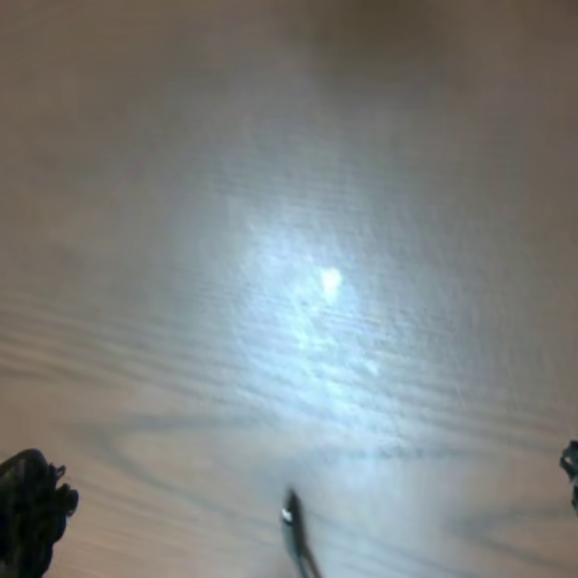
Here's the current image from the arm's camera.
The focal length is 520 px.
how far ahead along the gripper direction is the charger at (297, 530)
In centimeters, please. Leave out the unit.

12

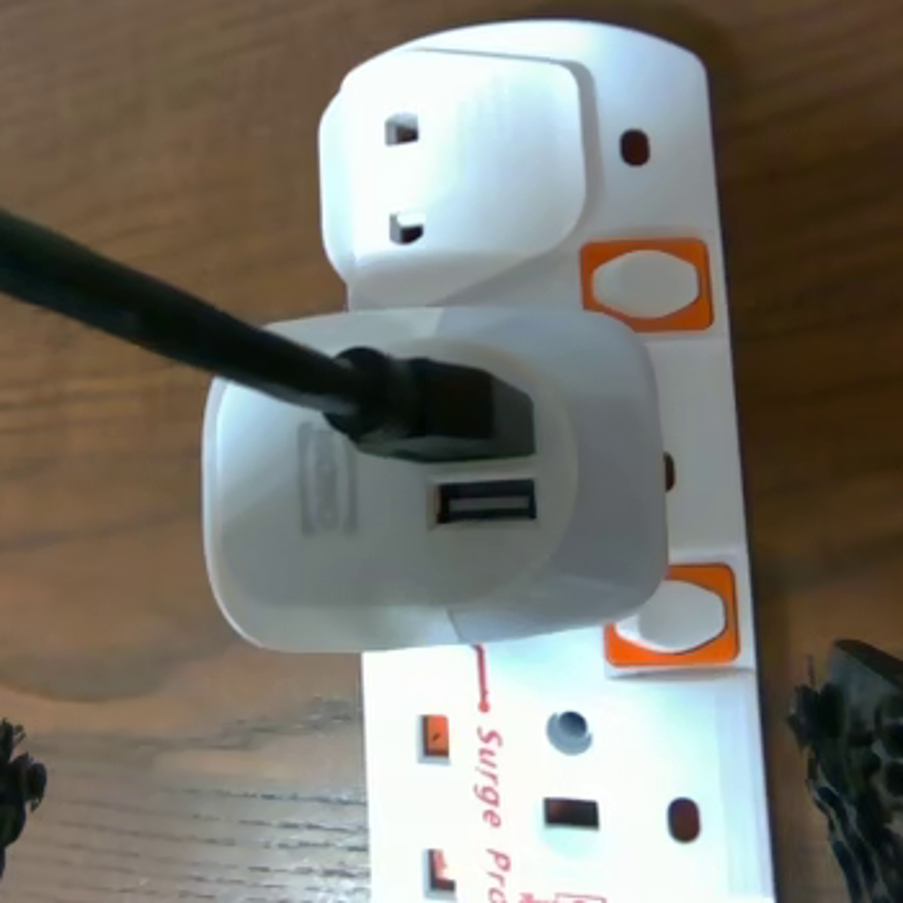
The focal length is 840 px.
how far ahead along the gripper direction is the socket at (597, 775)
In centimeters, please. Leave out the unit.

3

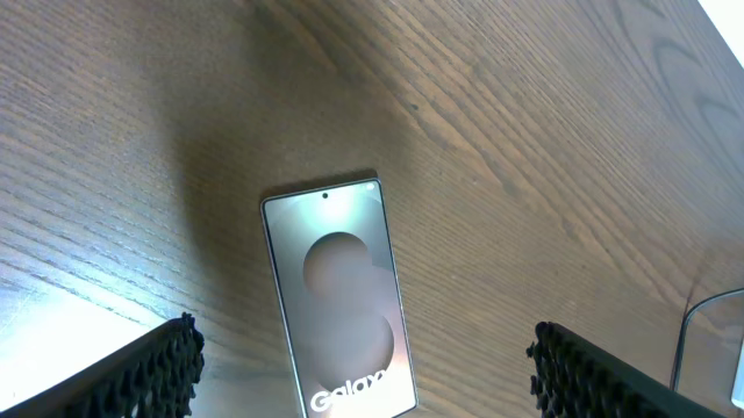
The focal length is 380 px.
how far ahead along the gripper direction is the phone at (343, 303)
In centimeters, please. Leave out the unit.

12

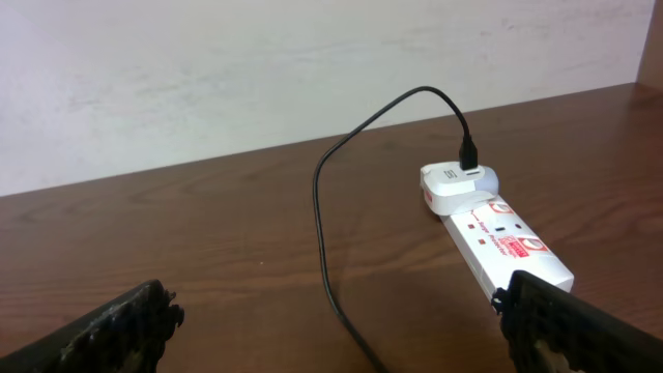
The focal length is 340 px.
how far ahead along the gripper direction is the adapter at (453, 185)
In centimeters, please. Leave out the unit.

23

